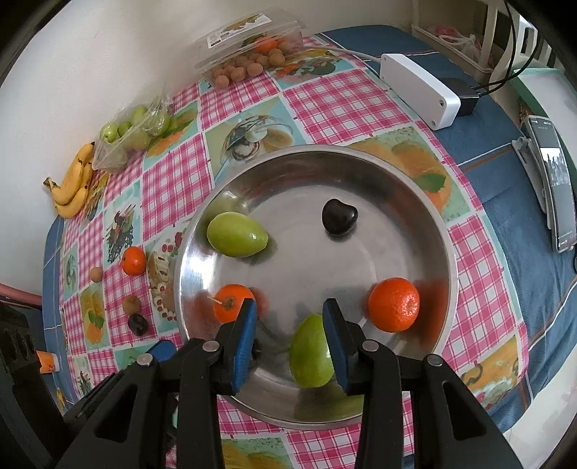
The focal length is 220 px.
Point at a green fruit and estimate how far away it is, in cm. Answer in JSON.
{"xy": [235, 235], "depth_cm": 18.3}
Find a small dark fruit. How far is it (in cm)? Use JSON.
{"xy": [339, 217], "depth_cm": 17.3}
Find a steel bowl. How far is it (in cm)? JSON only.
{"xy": [399, 236], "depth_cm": 17.3}
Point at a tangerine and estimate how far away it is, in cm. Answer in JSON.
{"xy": [393, 302], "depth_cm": 13.7}
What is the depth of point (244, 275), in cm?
20.6
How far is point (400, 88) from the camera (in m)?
0.198
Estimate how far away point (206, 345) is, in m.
0.079
